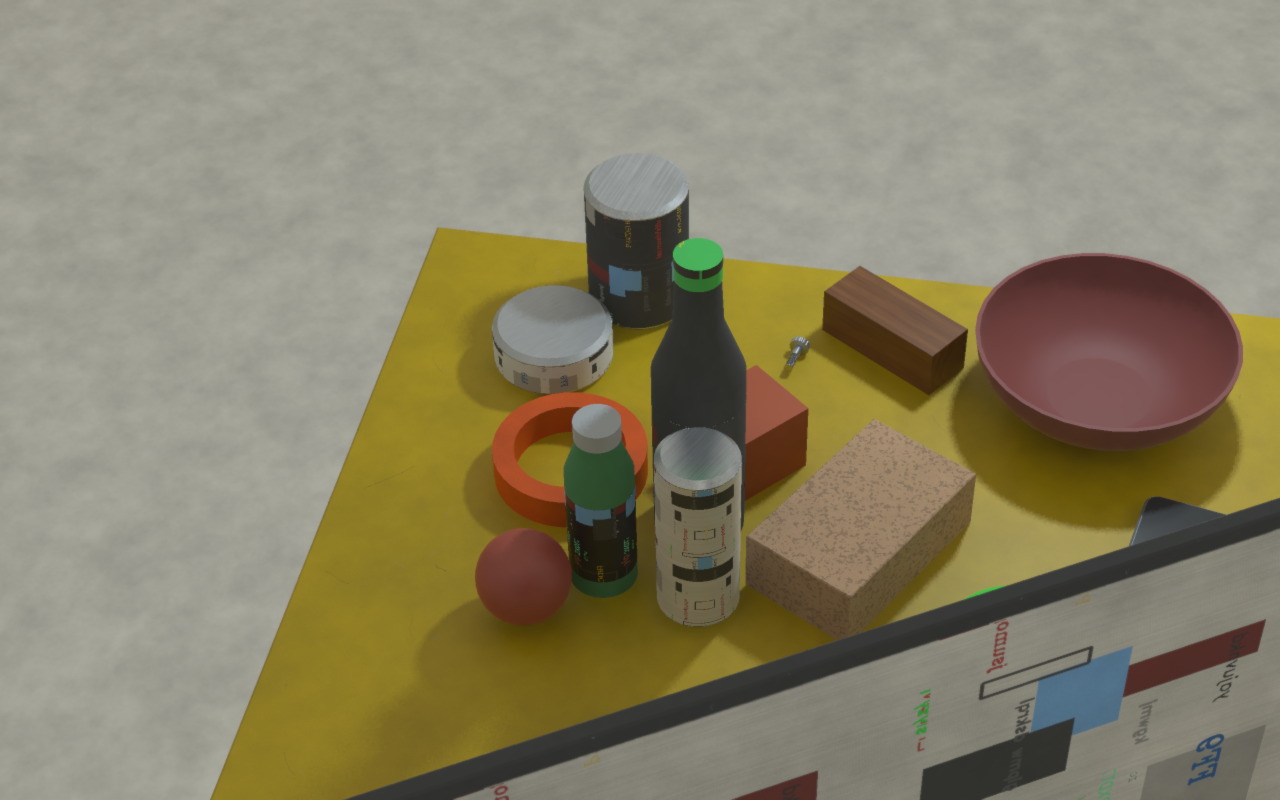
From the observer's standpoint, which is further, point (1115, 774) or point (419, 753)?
point (419, 753)

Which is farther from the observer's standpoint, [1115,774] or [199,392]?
[199,392]

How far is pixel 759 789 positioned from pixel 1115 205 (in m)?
2.371

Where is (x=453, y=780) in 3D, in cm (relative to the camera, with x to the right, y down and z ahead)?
(-6.4, 13.0, 77.8)

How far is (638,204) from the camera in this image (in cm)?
157.7

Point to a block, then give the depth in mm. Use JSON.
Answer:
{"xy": [894, 330], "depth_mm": 1585}

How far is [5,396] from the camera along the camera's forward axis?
9.435ft

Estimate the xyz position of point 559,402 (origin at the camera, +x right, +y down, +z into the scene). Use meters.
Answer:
(-0.055, 0.002, 1.560)

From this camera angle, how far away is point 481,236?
1.727 metres

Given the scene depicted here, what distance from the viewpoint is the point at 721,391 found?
4.576 feet

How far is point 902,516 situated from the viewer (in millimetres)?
1445

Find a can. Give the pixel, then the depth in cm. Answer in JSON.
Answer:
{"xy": [697, 526], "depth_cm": 137.3}

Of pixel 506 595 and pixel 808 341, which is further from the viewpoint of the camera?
pixel 808 341

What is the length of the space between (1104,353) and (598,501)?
0.425 metres

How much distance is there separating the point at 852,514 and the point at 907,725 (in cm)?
59.2

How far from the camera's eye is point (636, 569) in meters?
1.469

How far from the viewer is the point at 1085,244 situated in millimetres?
3046

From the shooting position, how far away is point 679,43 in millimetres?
3399

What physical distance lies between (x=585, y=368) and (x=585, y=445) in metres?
0.214
